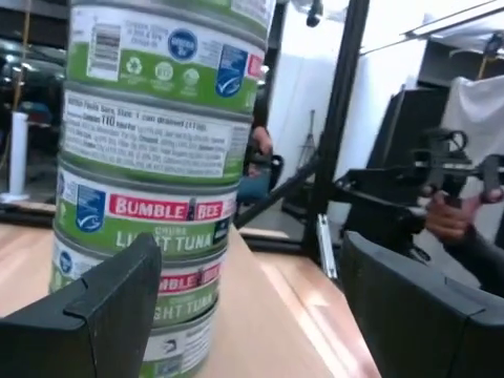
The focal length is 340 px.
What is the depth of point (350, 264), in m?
0.097
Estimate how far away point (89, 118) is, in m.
0.140
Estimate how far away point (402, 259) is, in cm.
8.3
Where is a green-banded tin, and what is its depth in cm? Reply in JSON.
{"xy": [110, 209], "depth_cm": 14.5}
